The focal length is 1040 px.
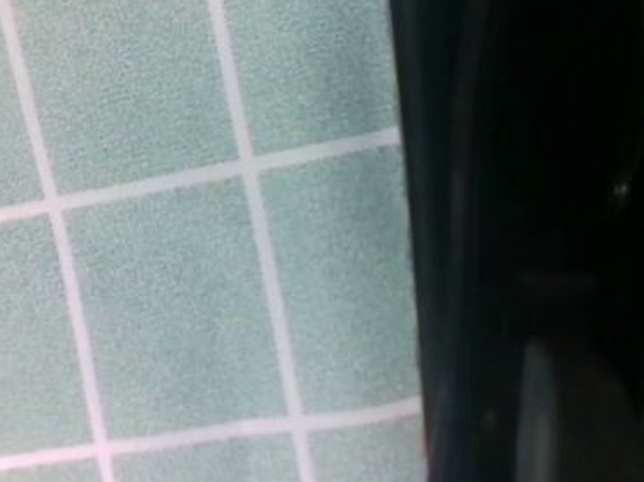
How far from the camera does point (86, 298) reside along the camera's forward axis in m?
0.201

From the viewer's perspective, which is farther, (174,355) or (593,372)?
(174,355)

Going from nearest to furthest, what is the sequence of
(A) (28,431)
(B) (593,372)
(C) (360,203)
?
(B) (593,372)
(C) (360,203)
(A) (28,431)

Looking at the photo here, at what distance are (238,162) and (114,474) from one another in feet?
0.217

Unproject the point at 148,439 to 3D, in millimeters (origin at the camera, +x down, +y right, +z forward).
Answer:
(38, -33, 201)

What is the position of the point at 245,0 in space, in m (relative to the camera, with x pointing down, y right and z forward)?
(-0.043, -0.014, 0.188)

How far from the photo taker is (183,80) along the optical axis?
19.2cm

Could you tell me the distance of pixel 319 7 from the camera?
0.185 metres

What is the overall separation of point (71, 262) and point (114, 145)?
25 mm

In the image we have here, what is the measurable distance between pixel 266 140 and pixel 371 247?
27mm

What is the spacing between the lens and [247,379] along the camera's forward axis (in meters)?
0.196

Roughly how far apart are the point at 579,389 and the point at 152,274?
0.370 feet

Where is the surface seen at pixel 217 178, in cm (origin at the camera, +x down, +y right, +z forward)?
(-1.2, -1.9, 19.3)

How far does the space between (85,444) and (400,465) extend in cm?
6.2

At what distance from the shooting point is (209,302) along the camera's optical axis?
7.71 inches

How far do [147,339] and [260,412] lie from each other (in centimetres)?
2.6

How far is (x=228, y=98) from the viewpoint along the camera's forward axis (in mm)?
191

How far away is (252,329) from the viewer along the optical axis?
19.4 cm

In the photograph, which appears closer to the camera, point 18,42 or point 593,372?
point 593,372

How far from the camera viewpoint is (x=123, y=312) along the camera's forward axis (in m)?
0.200

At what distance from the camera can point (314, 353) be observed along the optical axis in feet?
0.629

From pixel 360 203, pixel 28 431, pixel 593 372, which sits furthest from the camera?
pixel 28 431
